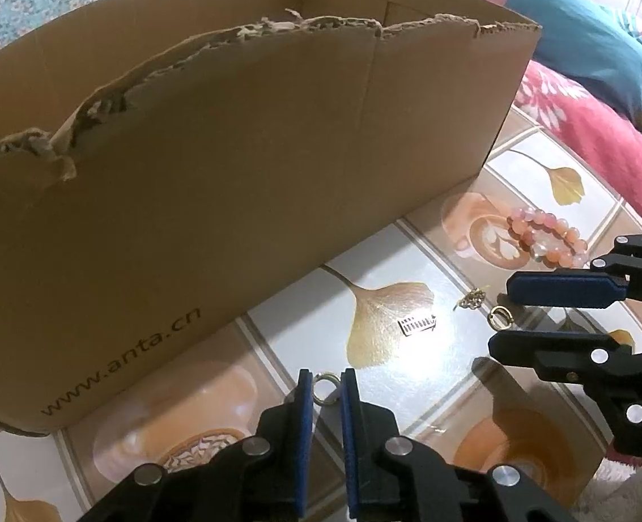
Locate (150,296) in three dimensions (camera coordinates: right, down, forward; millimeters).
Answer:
(-52, 10, 97)

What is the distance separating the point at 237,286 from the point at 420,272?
0.288 feet

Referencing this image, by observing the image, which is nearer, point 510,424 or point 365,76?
point 365,76

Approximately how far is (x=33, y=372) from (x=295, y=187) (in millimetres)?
103

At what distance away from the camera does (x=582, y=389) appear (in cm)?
12.9

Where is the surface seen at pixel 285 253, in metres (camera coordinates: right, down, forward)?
(-0.014, -0.003, 0.133)

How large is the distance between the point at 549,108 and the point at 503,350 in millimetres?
311

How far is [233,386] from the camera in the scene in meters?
0.125

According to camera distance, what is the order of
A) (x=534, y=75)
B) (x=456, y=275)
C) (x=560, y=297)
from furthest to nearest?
(x=534, y=75)
(x=456, y=275)
(x=560, y=297)

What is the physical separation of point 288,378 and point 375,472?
6.4cm

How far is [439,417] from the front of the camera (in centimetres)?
12.3

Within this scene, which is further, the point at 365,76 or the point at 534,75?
the point at 534,75

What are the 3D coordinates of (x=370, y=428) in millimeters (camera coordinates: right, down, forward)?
(14, 45, 87)

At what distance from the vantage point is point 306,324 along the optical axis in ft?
0.474

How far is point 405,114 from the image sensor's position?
0.117 metres

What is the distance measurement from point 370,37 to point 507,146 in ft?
0.699

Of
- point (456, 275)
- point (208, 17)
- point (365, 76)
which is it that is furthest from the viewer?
point (208, 17)

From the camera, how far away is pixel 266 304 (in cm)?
14.8

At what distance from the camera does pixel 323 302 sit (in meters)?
0.151

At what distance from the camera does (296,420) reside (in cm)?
8.9

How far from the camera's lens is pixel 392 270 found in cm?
16.4

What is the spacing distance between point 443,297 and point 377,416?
0.082m

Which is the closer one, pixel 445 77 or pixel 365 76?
pixel 365 76
